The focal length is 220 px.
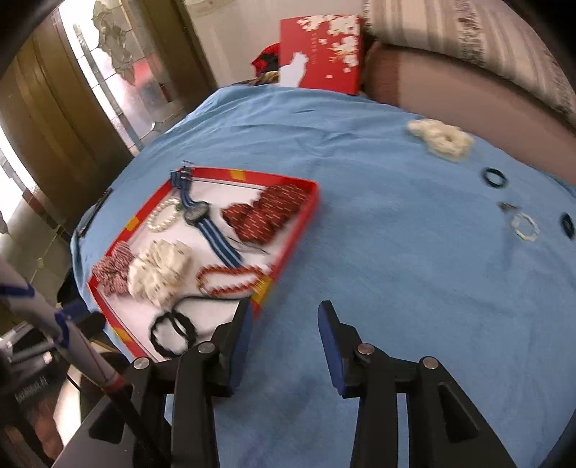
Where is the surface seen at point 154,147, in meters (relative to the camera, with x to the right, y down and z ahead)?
(-0.378, -0.293, 0.515)

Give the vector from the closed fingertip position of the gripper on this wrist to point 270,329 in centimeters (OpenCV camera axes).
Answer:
(-1.3, 3.7, 6.1)

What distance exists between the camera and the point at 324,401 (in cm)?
14.4

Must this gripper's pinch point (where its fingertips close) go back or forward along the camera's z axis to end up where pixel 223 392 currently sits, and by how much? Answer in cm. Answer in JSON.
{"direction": "back", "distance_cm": 6.6}

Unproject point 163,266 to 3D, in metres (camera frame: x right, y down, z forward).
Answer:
(-0.127, 0.020, 0.208)

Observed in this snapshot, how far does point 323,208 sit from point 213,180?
0.612ft

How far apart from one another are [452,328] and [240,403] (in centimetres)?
20.2

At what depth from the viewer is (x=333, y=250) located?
8.86 inches

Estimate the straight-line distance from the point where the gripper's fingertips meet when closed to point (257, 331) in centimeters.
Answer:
7.8

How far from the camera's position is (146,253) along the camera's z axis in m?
0.222

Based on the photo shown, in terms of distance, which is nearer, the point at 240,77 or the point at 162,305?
the point at 162,305

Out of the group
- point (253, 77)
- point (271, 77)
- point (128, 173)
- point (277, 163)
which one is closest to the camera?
point (277, 163)

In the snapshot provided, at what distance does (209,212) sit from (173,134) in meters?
0.439

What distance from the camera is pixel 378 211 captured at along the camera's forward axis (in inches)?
9.39

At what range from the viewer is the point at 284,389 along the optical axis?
15.6cm

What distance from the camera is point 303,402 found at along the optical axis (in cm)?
14.7

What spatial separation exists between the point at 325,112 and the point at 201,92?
2.870 ft

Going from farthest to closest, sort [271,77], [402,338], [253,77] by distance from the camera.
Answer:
[253,77], [271,77], [402,338]

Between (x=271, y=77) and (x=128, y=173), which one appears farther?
(x=271, y=77)

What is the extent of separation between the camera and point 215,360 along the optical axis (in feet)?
0.235

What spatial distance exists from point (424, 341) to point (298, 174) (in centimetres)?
25.9

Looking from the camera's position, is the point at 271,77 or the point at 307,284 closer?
the point at 307,284

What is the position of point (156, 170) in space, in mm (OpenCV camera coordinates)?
(-296, -178, 424)

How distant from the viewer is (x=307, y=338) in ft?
0.586

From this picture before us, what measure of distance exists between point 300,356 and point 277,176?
0.206 m

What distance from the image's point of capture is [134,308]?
0.224 metres

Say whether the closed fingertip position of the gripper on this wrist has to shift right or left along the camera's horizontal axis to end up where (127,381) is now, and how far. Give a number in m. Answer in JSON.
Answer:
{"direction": "left", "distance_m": 0.056}
